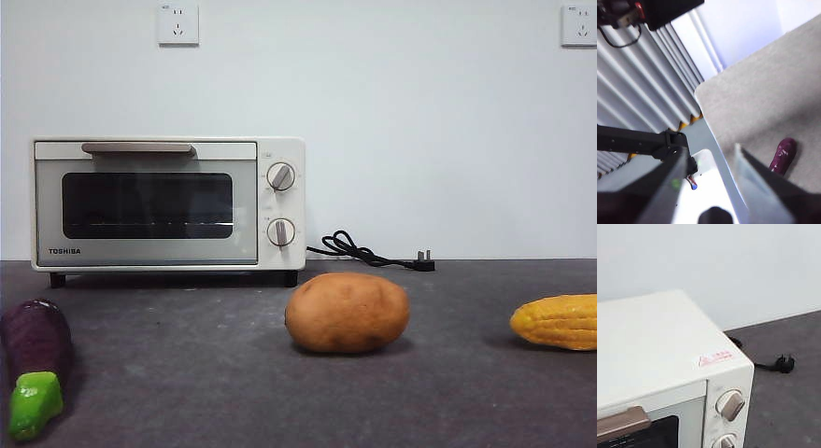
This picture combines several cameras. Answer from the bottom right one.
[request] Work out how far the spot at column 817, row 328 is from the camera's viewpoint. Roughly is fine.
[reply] 103 cm
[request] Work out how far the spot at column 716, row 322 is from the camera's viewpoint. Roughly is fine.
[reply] 98 cm
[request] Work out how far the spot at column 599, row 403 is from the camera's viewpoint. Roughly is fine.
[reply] 48 cm
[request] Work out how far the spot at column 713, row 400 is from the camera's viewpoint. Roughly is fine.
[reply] 55 cm
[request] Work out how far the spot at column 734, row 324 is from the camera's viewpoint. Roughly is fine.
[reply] 101 cm
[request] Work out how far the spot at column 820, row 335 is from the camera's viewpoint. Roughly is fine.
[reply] 100 cm
